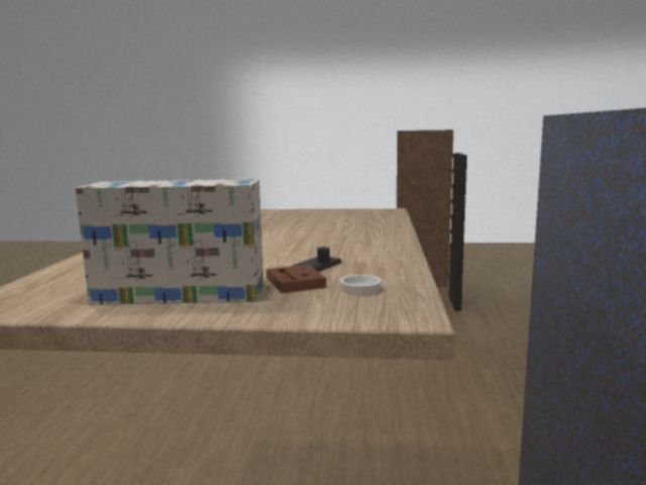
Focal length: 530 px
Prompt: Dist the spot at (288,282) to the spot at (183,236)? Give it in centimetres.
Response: 14

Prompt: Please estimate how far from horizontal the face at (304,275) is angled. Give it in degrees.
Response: 1

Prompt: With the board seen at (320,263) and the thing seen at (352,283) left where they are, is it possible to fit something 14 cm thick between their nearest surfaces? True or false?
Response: False.

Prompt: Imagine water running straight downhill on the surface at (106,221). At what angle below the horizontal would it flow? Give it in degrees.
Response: 90

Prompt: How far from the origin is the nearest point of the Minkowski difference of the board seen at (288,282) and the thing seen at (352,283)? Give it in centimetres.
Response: 2

